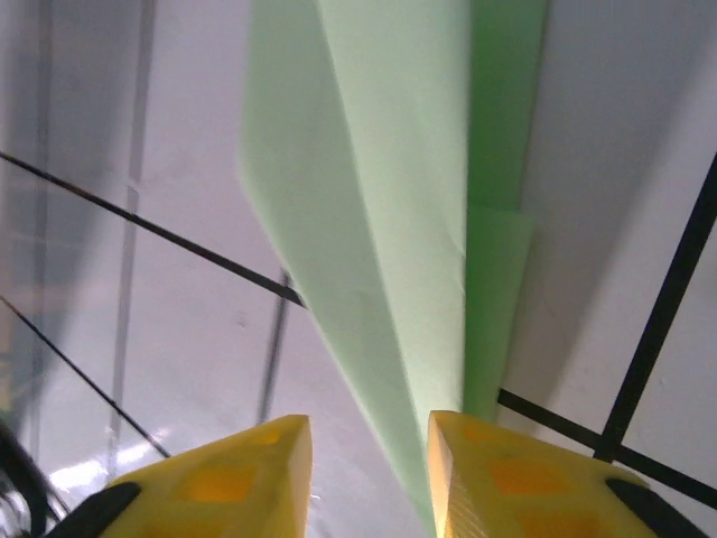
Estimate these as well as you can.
Measure how far pixel <613, 253> and the paper plane located at <392, 213> are from each other. No need to be exact. Tell me briefly. The distance is about 54 mm.
How far apart, point to point, are pixel <96, 461> and pixel <19, 470>? No need to be exact. Tell me briefly. I get 127 mm.
From where this photo was taken, how far away is the paper plane located at <392, 213>? No need to be exact. Tell me briefly. Somewhere near 121 mm.
Estimate how far from the lens pixel <347, 243> is. No need to be exact. Tell me briefly. Somewhere near 130 mm.
closer to camera: pixel <344, 249> or pixel <96, 461>? Tell me briefly. The closer one is pixel <344, 249>.
Depth to pixel <501, 401>, please. No need to be exact. Tell me briefly. I'd estimate 108 mm.
Estimate the true distance between pixel <233, 121> and pixel <347, 243>. No need to be exact. Tell me briefly. ~65 mm
